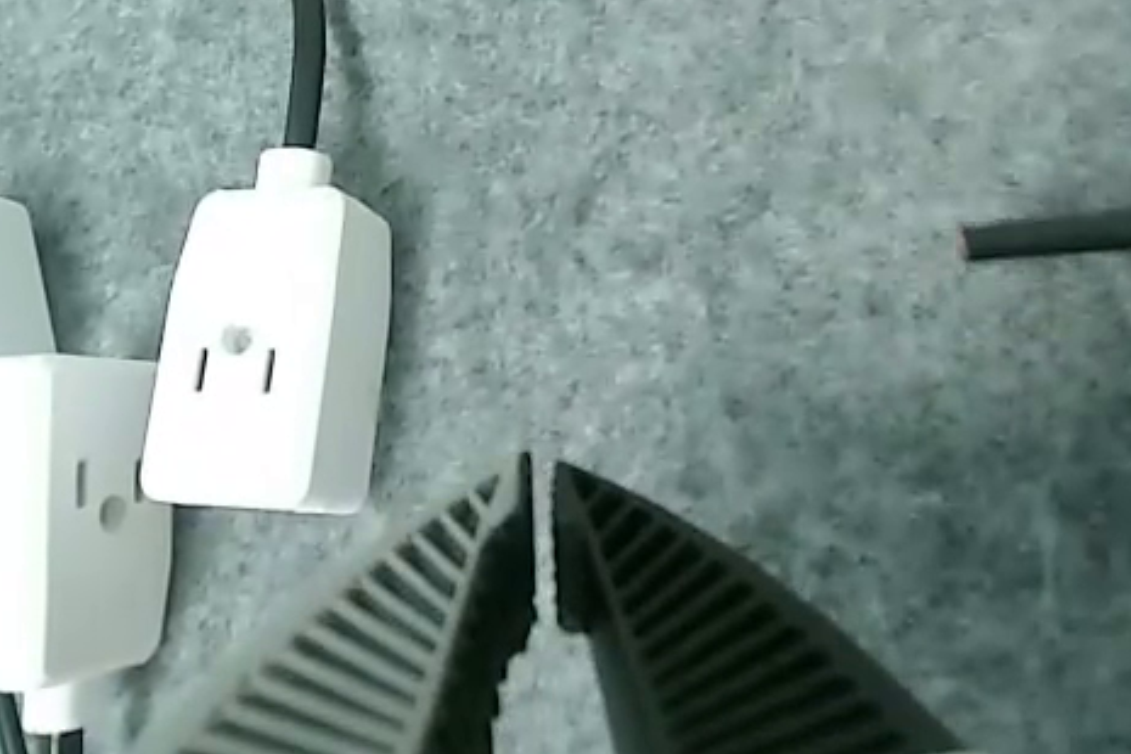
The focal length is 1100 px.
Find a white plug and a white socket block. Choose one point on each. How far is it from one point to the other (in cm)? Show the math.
White plug: pixel (263, 419), depth ≈ 16.2 cm
White socket block: pixel (52, 543), depth ≈ 16.2 cm
Offset in the image plane ≈ 3.6 cm
Depth offset = 16.2 − 16.2 = 0.0 cm
Total distance = √(offset in the image plane² + depth offset²) = √(3.6² + 0.0²) = 3.6 cm
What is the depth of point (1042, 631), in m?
0.138
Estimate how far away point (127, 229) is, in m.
0.208
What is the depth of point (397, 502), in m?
0.174
